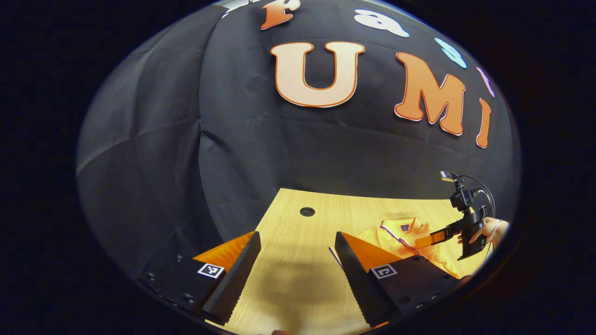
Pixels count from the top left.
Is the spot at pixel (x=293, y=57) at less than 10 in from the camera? no
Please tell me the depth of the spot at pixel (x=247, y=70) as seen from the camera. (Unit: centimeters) 37.5
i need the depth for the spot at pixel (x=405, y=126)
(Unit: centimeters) 35.5
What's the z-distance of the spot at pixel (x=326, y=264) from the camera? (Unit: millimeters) 232
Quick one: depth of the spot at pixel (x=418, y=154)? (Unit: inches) 15.0
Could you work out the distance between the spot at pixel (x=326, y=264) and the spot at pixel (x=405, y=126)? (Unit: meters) 0.476
